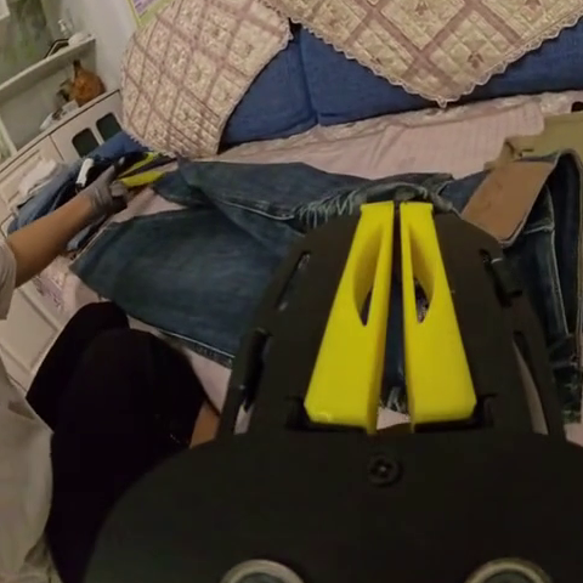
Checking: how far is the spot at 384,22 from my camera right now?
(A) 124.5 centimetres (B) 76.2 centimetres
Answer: (B)
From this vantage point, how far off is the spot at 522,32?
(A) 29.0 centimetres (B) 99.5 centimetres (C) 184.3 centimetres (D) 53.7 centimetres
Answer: (D)
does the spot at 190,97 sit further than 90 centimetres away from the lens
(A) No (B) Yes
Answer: (B)
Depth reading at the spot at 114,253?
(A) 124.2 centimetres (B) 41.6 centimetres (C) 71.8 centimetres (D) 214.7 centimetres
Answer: (A)
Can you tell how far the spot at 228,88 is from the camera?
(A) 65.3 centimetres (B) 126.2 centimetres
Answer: (B)
